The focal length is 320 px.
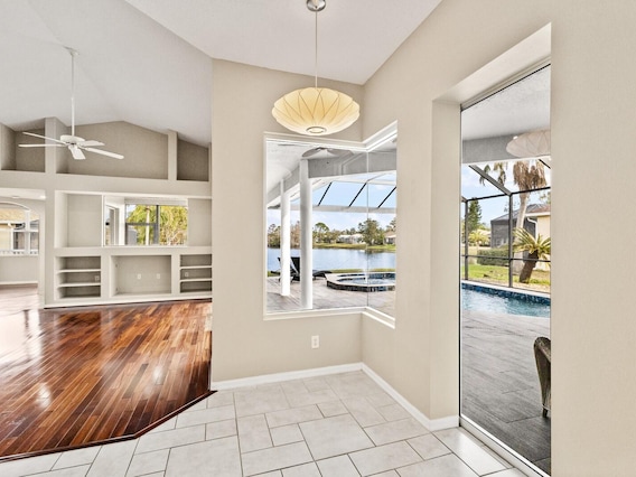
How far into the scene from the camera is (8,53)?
4541 millimetres

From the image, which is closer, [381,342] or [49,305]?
[381,342]

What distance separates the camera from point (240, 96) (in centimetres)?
305

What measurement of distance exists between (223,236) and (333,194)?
128 centimetres

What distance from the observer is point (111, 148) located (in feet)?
24.0

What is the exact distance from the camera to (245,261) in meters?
3.12

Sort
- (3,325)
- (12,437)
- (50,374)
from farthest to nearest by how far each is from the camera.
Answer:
(3,325) → (50,374) → (12,437)

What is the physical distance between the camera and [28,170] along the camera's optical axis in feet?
23.1

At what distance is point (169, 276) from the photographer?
8088 millimetres

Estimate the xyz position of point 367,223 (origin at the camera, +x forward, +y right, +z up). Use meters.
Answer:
(3.52, 0.55, 0.16)

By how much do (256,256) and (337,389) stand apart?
145cm

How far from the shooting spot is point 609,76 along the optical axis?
1278 millimetres

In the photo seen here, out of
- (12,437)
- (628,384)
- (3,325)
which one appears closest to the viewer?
(628,384)

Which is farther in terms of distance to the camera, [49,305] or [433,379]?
[49,305]

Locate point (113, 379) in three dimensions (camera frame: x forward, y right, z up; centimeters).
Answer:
(333, -208, -144)

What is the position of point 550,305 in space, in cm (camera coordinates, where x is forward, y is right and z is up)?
(167, 121, -35)

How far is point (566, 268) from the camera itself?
1.48 meters

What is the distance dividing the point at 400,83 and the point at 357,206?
51.2 inches

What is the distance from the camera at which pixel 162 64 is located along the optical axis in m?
4.31

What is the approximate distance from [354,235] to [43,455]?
3.00 meters

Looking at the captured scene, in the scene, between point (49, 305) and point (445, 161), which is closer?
point (445, 161)

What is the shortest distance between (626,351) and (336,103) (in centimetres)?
194

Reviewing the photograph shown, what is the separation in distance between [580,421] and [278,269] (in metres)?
2.54
